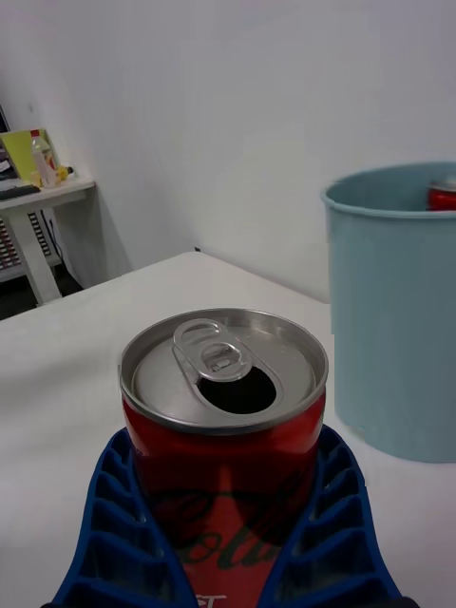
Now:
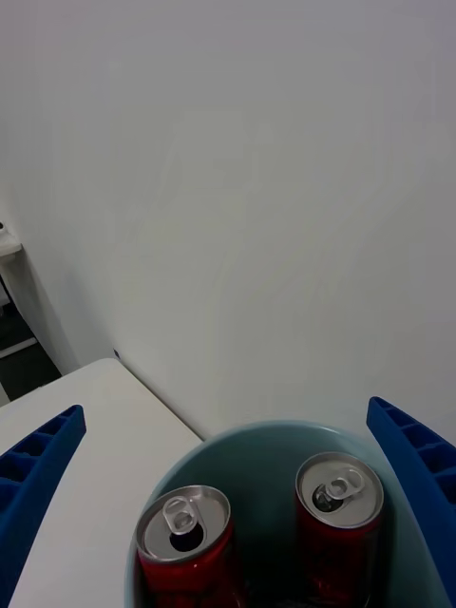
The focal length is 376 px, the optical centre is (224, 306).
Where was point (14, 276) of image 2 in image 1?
[73, 227]
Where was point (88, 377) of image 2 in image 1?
[177, 262]
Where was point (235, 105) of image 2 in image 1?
out of view
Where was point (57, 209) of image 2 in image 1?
[152, 114]
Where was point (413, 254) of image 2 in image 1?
out of view
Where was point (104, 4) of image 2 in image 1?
out of view
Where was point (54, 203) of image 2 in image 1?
[150, 109]
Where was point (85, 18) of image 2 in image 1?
out of view
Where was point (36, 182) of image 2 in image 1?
[130, 95]
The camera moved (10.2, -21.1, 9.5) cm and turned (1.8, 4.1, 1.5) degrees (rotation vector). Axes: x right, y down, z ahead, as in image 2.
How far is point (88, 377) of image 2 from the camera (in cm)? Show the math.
Same point in image 1: (177, 262)
Lens distortion: small
With the camera's turn undone = (177, 262) rotated by (-1.8, -4.1, -1.5) degrees = (149, 275)
Parallax in y = 275 − 377 = -102 px
Pixels from centre = 275 − 306 = -31 px
Depth = (focal length × move down − pixels from centre × move ahead) ÷ parallax = (376 × (-21.1) − (-31) × 9.5) ÷ (-102) = (-7933.6 − (-294.5)) ÷ (-102) = -7639.1 ÷ (-102) = 74.9 cm
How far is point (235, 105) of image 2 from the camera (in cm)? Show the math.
Same point in image 1: out of view, so can't triangulate
Depth ≈ 25.3 cm
